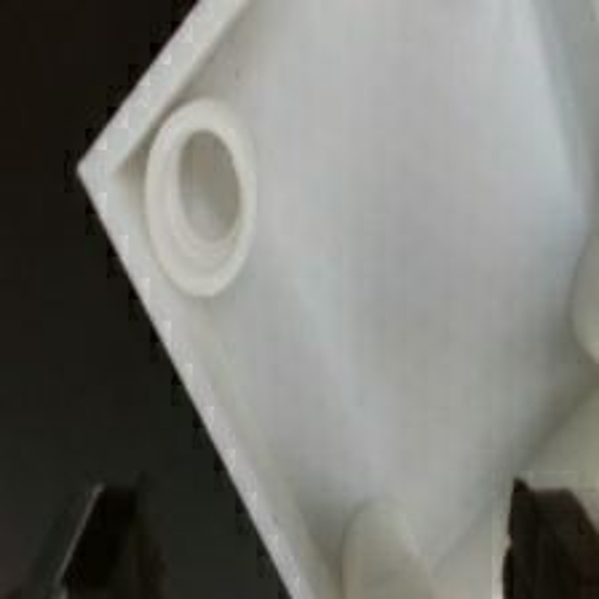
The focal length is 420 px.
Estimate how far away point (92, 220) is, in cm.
15.4
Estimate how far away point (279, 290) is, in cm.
16.3
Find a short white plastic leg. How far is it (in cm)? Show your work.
Location: (381, 557)
Edges: (343, 549), (415, 549)
Span in the image = 415 - 343 = 72 px
Physical span ≈ 2.9 cm
Depth = focal length × physical span / span in the image = 420 × 2.9 / 72 = 16.9 cm
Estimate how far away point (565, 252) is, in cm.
16.9
